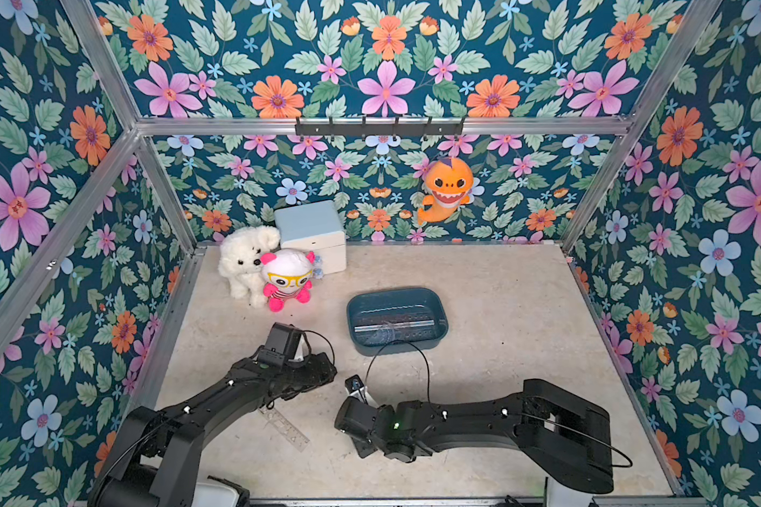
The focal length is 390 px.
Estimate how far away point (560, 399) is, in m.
0.492
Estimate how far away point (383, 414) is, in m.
0.676
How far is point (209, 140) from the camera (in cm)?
99.7
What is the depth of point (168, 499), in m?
0.422
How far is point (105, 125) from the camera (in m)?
0.878
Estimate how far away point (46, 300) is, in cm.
72.5
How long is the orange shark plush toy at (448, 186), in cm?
17.5
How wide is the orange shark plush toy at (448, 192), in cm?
11.2
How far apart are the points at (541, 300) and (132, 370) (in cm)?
109.4
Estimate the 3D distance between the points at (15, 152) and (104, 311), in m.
0.364
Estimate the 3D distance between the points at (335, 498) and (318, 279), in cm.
56.0
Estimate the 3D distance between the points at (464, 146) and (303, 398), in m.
0.746
